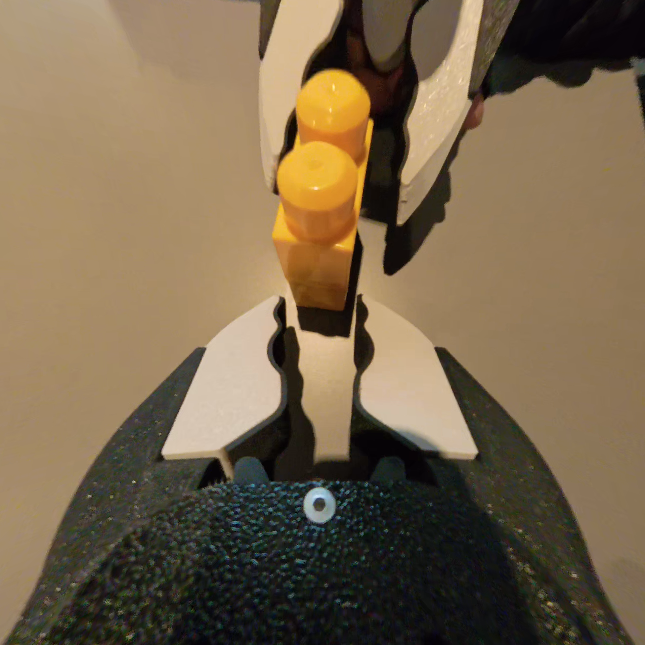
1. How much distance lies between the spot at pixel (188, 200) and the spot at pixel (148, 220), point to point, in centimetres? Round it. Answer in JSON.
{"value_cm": 3}
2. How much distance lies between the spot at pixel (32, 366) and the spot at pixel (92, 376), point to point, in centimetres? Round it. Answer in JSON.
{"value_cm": 4}
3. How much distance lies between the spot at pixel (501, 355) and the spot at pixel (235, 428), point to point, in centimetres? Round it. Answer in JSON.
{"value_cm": 16}
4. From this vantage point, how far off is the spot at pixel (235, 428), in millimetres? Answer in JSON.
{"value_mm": 67}
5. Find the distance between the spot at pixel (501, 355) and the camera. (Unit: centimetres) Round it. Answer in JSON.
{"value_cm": 16}
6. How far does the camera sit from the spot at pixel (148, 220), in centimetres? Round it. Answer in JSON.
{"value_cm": 19}
